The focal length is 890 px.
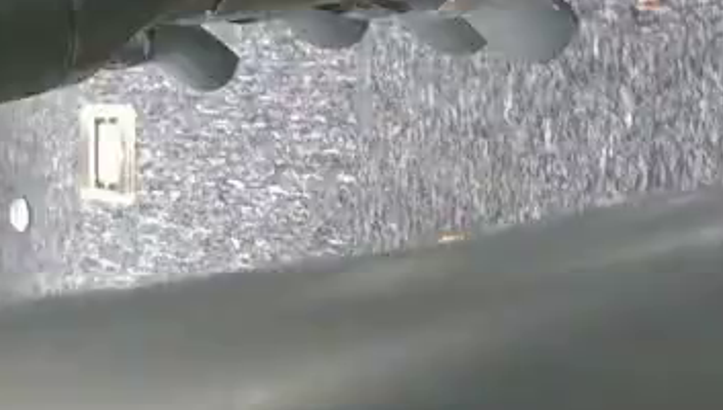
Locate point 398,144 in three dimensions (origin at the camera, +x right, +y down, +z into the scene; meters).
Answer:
(0.027, -0.046, 0.678)

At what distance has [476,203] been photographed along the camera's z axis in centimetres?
64.1

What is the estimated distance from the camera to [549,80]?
0.61 m

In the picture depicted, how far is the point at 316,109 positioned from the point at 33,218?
436mm

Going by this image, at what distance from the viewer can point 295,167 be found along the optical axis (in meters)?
0.74

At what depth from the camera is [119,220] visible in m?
0.90

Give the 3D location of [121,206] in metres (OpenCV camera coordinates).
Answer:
(-0.245, 0.001, 0.893)

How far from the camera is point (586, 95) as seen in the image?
593mm

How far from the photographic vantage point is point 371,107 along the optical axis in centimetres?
69.2

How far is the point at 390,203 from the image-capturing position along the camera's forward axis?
0.69 meters

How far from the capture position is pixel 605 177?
58.4cm

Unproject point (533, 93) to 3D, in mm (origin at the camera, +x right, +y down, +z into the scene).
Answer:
(115, -75, 614)

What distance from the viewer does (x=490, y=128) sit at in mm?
633

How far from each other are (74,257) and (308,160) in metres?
0.36

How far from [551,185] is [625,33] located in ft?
0.35
